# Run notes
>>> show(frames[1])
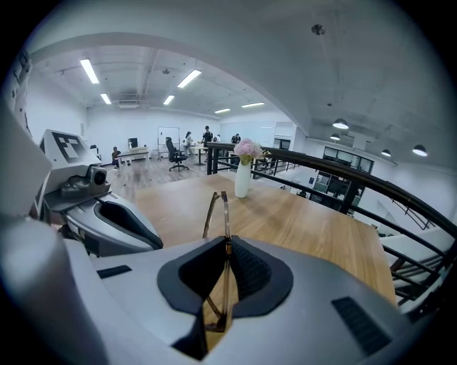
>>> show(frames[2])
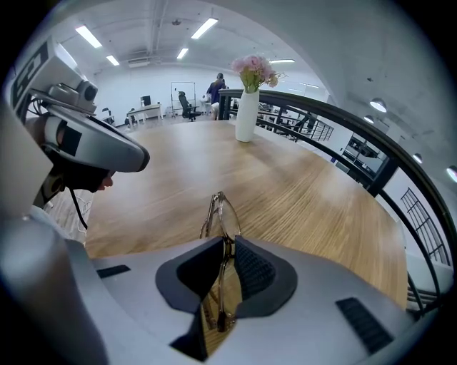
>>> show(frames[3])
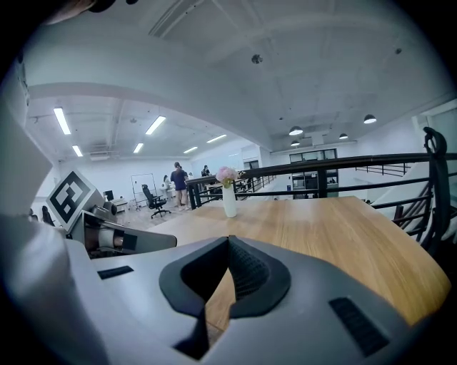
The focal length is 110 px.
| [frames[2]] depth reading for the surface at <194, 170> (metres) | 0.23 |
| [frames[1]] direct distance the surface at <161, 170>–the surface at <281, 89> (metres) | 4.34 |
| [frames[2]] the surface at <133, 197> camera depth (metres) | 0.16 |
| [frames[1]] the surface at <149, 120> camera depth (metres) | 4.16 |
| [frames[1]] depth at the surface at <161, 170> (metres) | 3.46 |
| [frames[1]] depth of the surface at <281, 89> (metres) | 1.93 |
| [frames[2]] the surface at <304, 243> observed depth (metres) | 0.13 |
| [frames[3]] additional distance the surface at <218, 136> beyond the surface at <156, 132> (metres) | 1.46 |
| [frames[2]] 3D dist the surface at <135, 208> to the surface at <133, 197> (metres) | 0.03 |
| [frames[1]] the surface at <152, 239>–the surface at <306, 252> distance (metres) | 0.39 |
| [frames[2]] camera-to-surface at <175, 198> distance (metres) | 0.17 |
